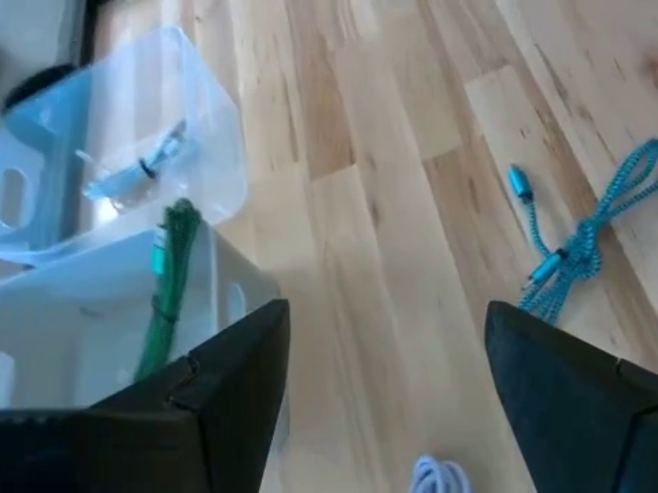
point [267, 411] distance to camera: 8.4 cm.
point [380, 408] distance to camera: 25.3 cm.
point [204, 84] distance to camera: 43.2 cm.
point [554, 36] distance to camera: 29.3 cm.
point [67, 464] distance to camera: 3.6 cm.
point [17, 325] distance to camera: 32.2 cm.
